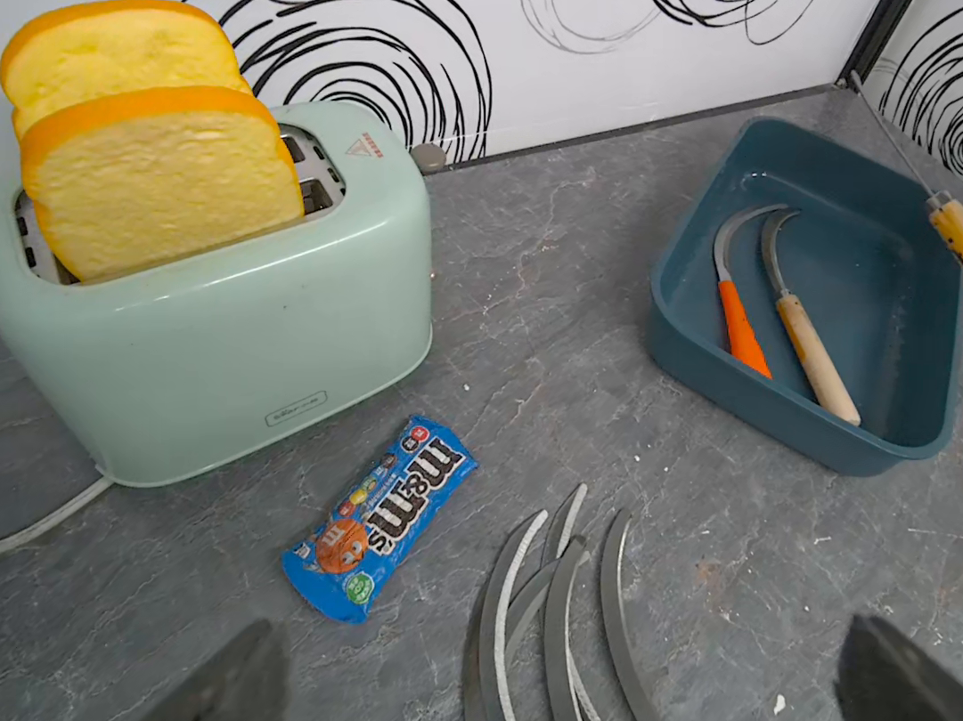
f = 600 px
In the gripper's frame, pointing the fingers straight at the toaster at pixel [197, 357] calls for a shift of 191 mm left and 78 mm down.
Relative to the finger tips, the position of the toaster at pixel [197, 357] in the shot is higher.
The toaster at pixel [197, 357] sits 313 mm from the camera.
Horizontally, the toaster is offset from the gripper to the left.
